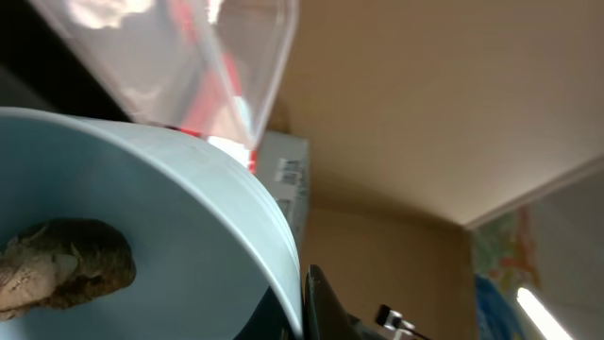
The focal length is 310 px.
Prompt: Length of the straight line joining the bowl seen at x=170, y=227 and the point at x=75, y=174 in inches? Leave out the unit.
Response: 1.5

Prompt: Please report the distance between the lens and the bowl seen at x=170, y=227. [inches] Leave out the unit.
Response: 4.9

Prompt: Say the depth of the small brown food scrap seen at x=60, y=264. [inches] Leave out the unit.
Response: 4.4

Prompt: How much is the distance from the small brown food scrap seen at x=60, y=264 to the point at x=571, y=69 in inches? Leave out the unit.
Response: 26.9

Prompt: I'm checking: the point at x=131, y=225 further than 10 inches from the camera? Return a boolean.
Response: False

